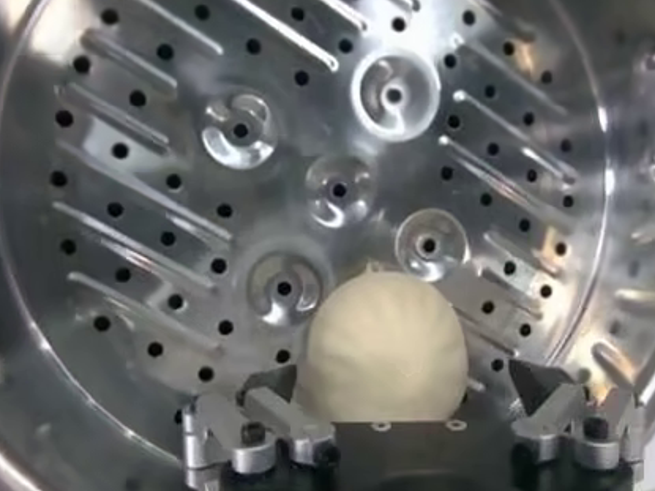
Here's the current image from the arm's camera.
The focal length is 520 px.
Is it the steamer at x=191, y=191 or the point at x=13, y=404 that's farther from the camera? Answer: the steamer at x=191, y=191
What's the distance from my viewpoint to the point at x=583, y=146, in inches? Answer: roughly 10.0 inches
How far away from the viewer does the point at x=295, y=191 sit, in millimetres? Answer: roughly 238 millimetres
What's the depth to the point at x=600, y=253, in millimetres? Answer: roughly 254 millimetres
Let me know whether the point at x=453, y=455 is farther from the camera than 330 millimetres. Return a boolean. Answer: false
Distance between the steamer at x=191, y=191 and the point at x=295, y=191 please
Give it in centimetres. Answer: roughly 4.5 centimetres
